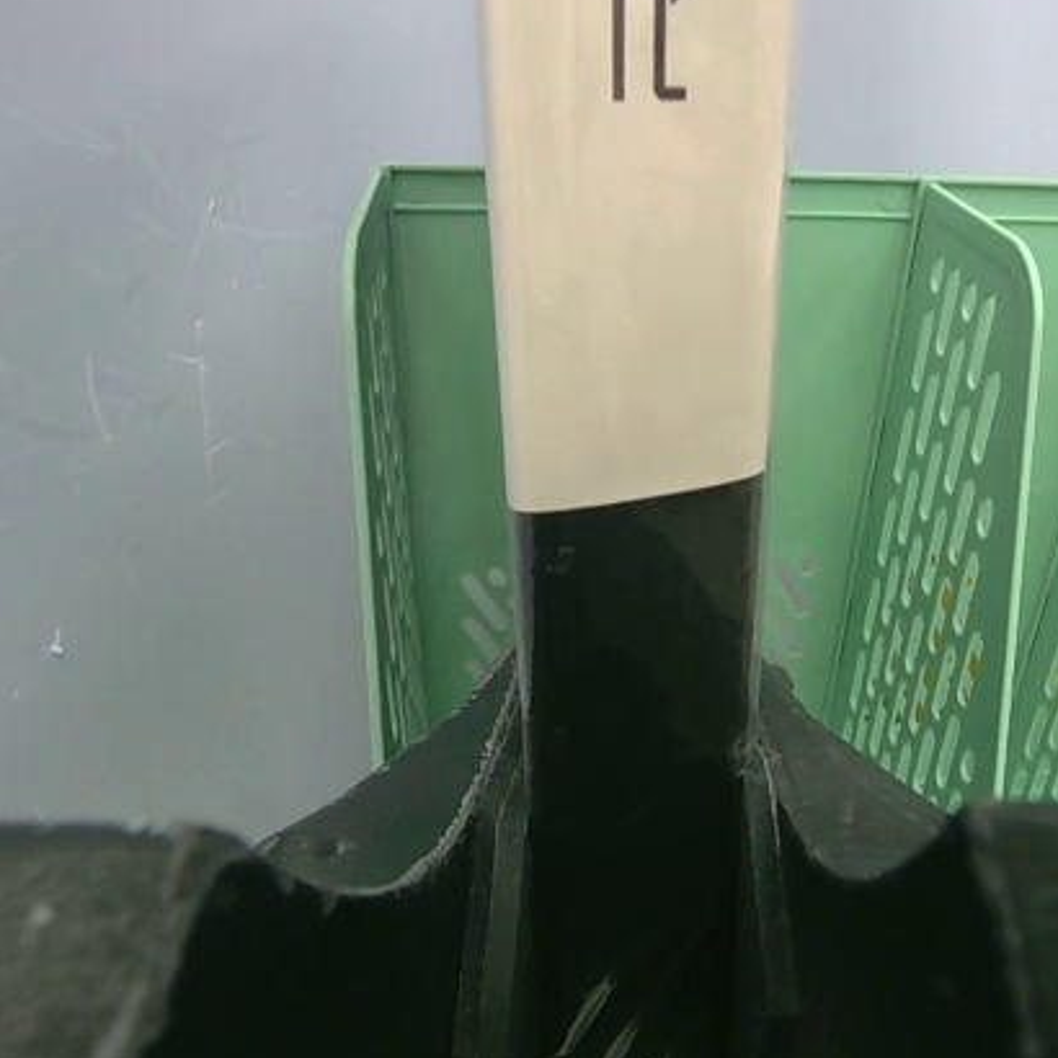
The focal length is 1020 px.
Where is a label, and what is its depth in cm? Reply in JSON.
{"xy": [638, 32], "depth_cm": 6.9}
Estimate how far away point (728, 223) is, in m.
0.077
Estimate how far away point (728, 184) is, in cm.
7.5
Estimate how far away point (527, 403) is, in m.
0.079
